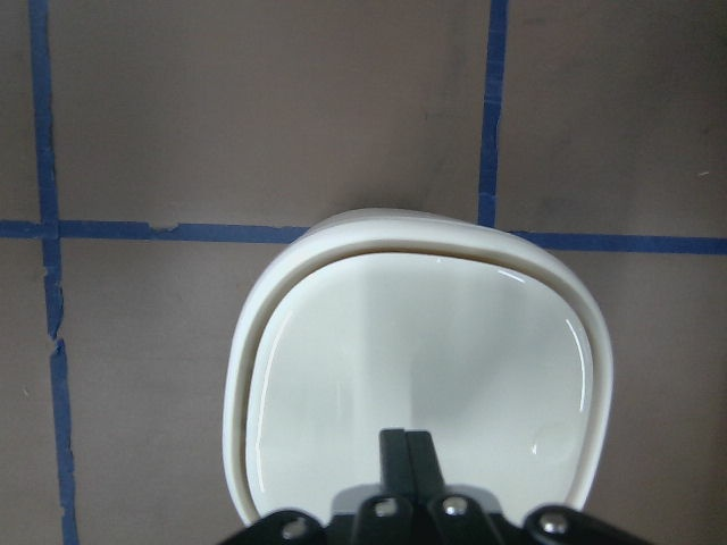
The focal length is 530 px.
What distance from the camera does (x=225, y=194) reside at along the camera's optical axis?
0.956ft

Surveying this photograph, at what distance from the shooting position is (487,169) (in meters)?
0.296

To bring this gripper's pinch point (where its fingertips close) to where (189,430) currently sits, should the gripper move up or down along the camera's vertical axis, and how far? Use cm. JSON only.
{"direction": "down", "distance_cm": 3.8}

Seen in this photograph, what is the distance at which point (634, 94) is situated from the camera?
0.292 metres

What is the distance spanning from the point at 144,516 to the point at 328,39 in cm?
30.4

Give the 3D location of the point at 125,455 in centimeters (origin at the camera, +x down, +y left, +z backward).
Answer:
(11.4, 14.8, -31.8)

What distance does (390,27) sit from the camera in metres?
0.279

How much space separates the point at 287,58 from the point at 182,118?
0.214 ft

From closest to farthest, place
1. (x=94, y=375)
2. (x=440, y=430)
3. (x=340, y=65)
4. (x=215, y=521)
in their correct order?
(x=440, y=430)
(x=340, y=65)
(x=94, y=375)
(x=215, y=521)

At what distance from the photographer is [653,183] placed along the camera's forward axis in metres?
0.301

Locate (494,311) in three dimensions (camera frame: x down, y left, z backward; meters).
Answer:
(0.014, -0.040, -0.168)

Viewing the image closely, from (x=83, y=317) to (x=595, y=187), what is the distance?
30.2 cm

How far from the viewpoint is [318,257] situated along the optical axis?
0.547 feet

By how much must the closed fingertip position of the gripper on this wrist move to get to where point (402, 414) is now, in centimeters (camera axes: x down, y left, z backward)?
(-1.1, 0.0, -1.6)

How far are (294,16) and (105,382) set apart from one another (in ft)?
0.764

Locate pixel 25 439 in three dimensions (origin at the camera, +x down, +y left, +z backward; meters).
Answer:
(0.103, 0.206, -0.312)

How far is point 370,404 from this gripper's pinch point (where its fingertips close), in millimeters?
23

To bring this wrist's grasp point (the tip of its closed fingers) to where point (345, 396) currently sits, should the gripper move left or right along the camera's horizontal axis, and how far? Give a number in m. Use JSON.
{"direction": "left", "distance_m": 0.019}

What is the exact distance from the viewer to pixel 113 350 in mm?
304

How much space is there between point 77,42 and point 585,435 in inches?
11.81

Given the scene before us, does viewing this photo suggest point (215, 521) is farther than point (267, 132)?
Yes

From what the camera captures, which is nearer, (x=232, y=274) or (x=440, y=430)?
(x=440, y=430)

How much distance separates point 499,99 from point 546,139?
0.115 ft

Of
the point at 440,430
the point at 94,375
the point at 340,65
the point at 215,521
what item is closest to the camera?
the point at 440,430

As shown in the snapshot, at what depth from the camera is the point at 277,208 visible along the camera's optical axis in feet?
0.965

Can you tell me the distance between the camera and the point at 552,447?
0.180m

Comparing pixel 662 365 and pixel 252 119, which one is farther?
pixel 662 365
